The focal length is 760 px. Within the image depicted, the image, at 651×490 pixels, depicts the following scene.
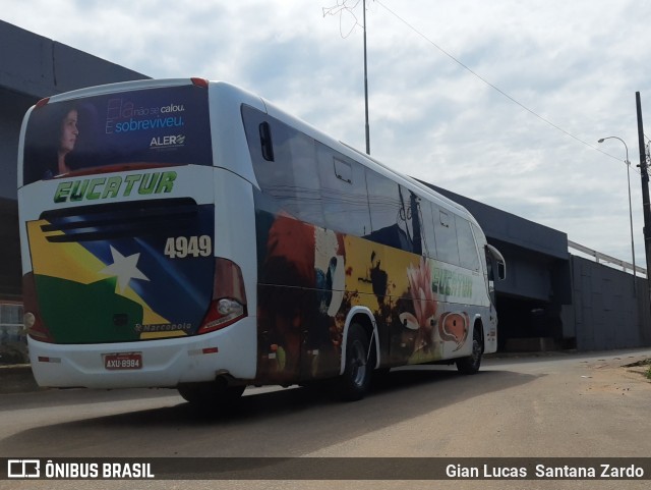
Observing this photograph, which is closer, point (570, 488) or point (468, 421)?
point (570, 488)

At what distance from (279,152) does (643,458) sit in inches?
201

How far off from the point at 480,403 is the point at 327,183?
3.67m

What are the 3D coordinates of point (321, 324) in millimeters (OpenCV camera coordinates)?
(-45, 1003, 9609)

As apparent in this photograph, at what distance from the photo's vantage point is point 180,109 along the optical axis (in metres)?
8.28

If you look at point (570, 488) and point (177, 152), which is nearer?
point (570, 488)

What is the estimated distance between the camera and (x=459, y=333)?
15.9m

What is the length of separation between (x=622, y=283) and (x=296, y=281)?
54.1 meters

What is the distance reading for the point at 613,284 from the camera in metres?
55.6

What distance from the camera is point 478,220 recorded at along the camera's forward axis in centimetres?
3597

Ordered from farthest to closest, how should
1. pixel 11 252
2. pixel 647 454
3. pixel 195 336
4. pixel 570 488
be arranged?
pixel 11 252, pixel 195 336, pixel 647 454, pixel 570 488

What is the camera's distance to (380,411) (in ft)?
32.0

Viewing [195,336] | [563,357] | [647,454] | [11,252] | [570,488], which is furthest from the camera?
[563,357]

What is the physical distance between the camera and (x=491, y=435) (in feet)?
24.8

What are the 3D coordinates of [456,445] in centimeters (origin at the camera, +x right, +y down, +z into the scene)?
(120, 185, 701)

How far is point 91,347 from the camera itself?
8.12 meters

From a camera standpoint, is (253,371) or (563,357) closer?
(253,371)

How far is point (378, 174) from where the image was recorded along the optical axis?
12.4 metres

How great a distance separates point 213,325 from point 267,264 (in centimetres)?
99

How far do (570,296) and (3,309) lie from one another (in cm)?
4218

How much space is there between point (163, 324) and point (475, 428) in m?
3.48

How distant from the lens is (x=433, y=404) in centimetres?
1044

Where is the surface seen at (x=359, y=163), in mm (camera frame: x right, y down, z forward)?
(521, -1244, 11625)
